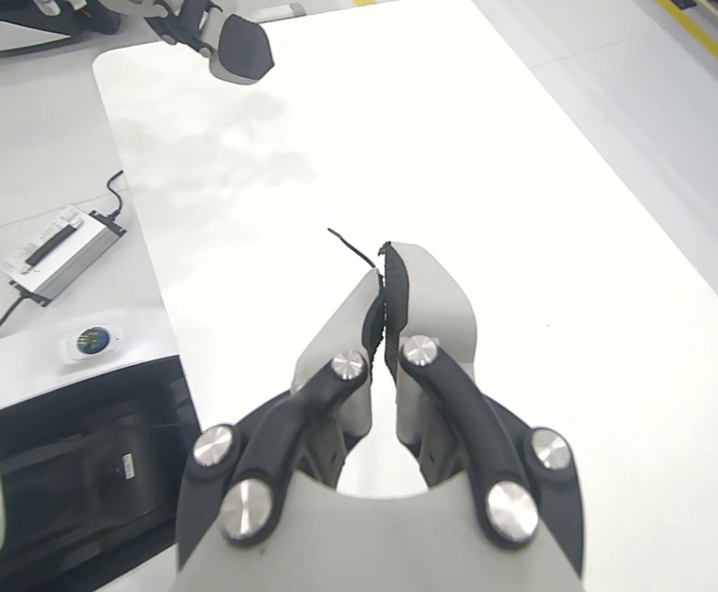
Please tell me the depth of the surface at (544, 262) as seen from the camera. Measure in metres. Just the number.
0.389

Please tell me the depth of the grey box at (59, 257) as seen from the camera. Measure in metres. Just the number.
1.038

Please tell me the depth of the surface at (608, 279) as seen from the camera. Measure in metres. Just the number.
0.384

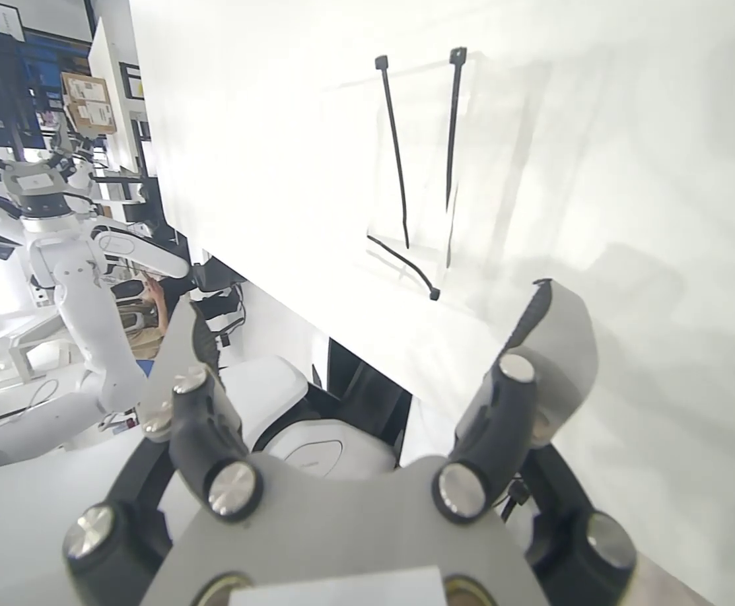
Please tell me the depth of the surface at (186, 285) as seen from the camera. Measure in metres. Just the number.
2.157

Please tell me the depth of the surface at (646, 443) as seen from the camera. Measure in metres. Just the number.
0.131

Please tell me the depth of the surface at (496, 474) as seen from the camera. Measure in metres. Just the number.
0.066

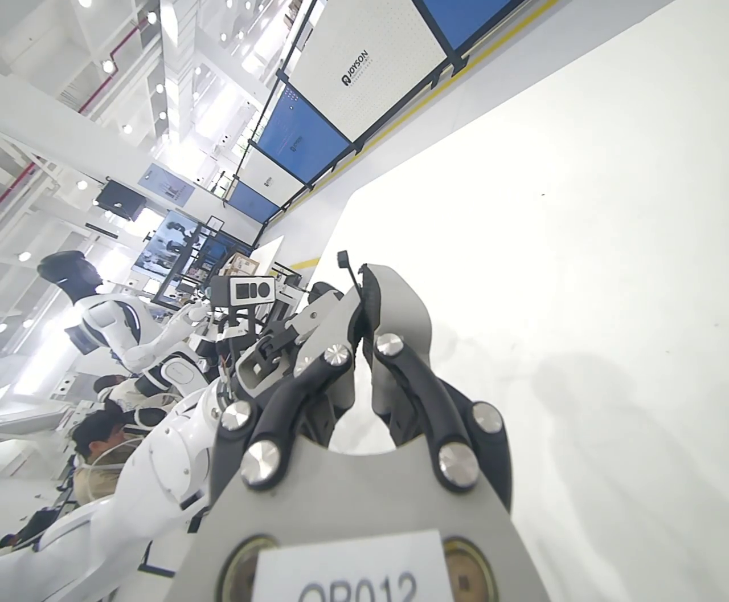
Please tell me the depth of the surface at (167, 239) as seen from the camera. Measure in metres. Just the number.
4.269

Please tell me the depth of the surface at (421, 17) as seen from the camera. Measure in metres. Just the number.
1.759

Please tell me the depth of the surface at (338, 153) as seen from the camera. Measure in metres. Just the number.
3.019

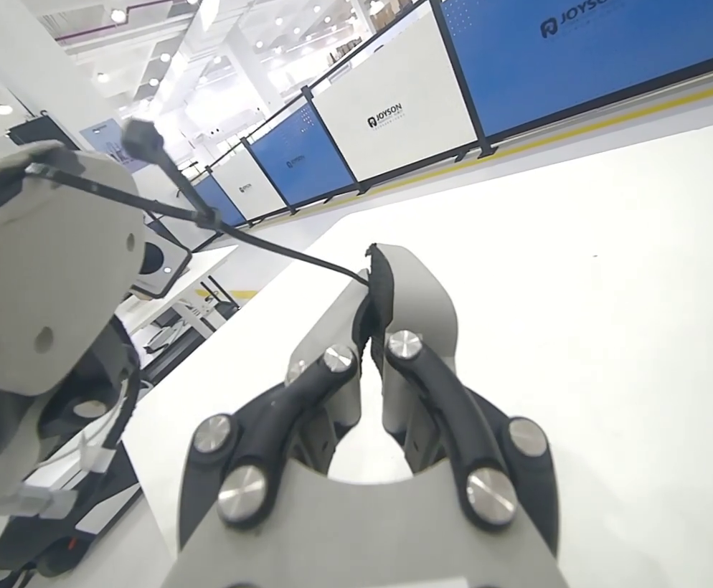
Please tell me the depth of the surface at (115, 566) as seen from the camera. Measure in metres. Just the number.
1.354

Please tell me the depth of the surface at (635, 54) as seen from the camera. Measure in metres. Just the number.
1.468

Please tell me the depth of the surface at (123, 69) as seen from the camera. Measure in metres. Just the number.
5.540

